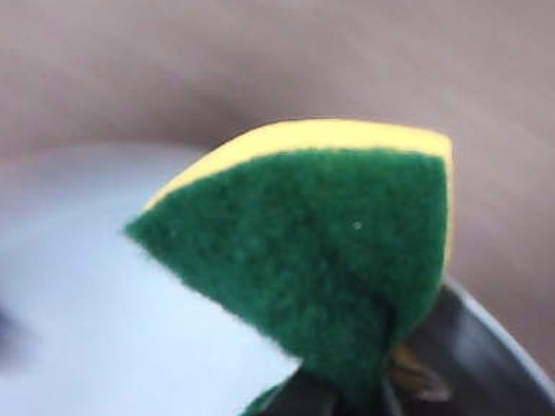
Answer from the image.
farther target (point (x=252, y=32), the cloth seen at (x=319, y=245))	Point (x=252, y=32)
measured depth of point (x=319, y=297)	109 mm
point (x=287, y=71) depth value	402 mm
farther target (point (x=502, y=325), point (x=365, y=274))	Point (x=502, y=325)
point-to-point distance point (x=58, y=134)–the cloth seen at (x=319, y=245)	328 mm
more distant of point (x=270, y=303) / point (x=58, y=134)	Point (x=58, y=134)
point (x=319, y=297)–point (x=287, y=71) distance	309 mm
estimated 3D distance, point (x=365, y=274) to point (x=270, y=303)	17 mm
